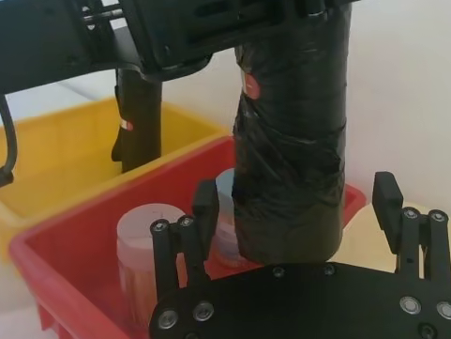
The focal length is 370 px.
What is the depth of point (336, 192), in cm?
16.7
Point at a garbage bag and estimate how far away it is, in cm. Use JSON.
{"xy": [291, 120], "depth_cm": 14.5}
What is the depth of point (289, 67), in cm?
13.4
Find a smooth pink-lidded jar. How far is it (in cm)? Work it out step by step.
Location: (134, 238)
Opposite edges: (126, 298), (155, 204)
Span in pixels = √((155 − 126)² + (298 − 204)²) = 98 px
Physical span ≈ 6.7 cm
Distance from the camera = focal length × physical span / span in pixels = 370 × 6.7 / 98 = 25.3 cm
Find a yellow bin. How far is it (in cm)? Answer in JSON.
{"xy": [66, 167], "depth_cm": 44.6}
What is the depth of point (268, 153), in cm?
15.4
